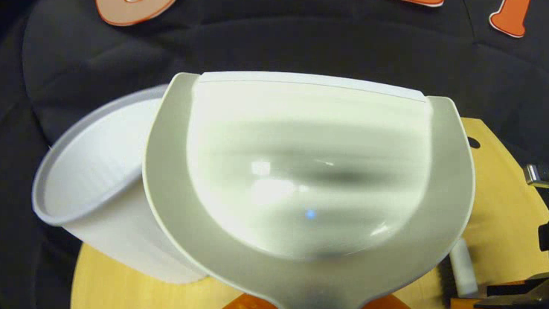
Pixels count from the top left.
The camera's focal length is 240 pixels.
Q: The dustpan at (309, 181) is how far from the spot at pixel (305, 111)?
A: 5.3 centimeters.
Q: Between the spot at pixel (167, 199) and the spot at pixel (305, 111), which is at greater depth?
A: The spot at pixel (305, 111).
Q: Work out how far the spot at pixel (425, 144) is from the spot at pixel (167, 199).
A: 17.2 centimeters.
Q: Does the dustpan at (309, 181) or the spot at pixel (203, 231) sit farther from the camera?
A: The dustpan at (309, 181).
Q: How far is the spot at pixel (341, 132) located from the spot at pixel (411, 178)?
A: 6.0 centimeters.
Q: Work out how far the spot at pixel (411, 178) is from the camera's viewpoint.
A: 14.0 centimeters.
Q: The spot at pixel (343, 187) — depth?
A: 14.5 centimeters.
